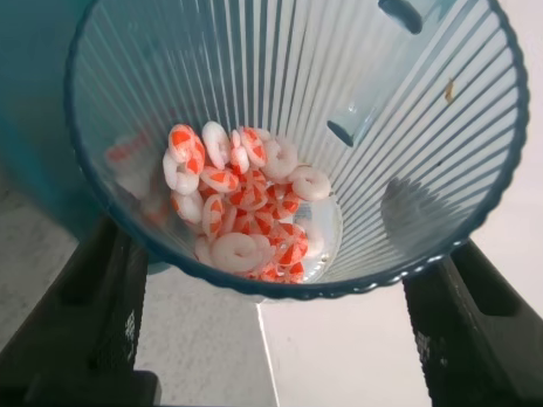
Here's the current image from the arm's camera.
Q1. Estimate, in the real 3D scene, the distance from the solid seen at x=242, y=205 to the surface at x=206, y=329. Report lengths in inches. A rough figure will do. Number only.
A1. 12

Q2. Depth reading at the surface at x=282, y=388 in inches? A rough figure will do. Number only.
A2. 26

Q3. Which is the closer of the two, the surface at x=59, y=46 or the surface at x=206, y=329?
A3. surface at x=59, y=46

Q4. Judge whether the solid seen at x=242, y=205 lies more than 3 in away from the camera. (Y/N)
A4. Y.

